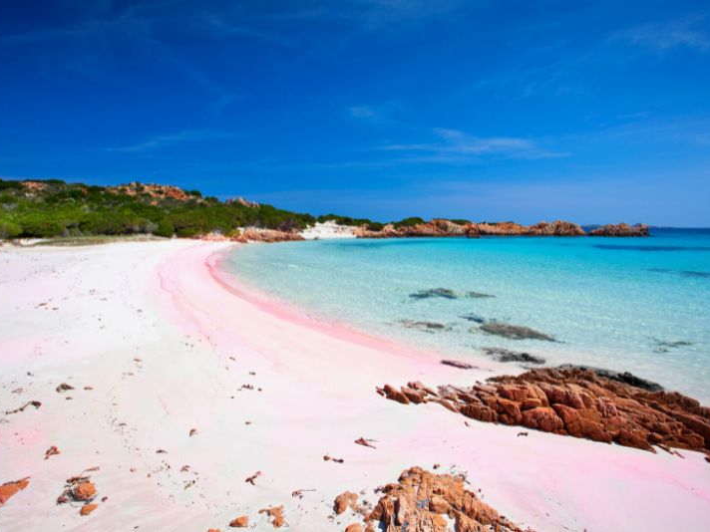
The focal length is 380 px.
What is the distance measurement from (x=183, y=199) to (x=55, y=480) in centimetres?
5371

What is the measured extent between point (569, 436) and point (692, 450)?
125 cm

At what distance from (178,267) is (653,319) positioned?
1566cm

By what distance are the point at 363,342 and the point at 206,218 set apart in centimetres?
3498

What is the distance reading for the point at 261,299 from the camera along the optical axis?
10797 millimetres

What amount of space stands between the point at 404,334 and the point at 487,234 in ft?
208

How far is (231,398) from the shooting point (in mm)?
4300

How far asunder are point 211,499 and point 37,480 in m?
1.29

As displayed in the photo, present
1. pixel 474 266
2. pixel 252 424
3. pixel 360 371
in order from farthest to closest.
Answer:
pixel 474 266 > pixel 360 371 > pixel 252 424

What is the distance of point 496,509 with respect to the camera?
2604mm

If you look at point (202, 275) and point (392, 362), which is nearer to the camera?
point (392, 362)

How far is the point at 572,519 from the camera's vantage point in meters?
2.67

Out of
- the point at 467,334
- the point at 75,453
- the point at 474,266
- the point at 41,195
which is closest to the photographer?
the point at 75,453

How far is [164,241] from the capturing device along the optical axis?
27703 millimetres

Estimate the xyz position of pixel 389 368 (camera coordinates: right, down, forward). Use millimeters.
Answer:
(535, 1602, 5928)

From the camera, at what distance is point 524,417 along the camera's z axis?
157 inches

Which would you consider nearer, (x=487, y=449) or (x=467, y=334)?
(x=487, y=449)

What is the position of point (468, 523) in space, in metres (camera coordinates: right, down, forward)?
(0.69, 1.58, 2.33)

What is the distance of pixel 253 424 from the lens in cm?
372

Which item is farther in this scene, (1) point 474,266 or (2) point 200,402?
(1) point 474,266

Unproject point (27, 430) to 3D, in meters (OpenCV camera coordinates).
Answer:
(-2.88, 1.45, 3.32)

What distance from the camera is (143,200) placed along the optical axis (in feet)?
142

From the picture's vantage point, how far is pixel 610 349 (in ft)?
23.3
